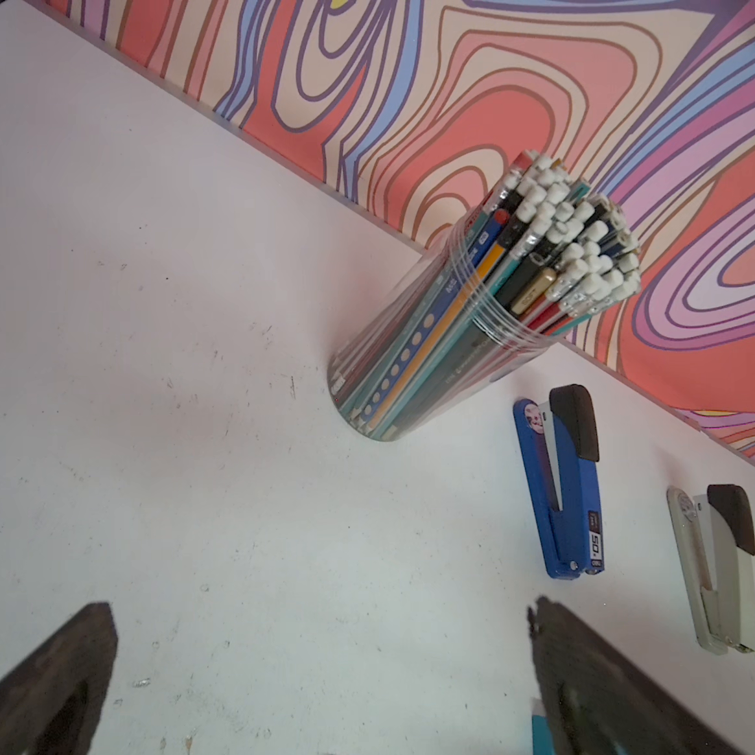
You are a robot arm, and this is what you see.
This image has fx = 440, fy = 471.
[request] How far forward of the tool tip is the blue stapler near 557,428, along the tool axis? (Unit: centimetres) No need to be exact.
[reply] 26 cm
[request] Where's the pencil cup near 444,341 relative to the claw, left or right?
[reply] right
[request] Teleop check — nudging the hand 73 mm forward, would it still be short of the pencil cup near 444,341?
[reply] yes
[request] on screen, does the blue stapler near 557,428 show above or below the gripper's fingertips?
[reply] above
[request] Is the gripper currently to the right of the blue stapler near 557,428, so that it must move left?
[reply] no
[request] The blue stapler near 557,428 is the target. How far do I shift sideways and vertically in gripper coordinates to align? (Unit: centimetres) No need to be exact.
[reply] right: 21 cm / down: 11 cm
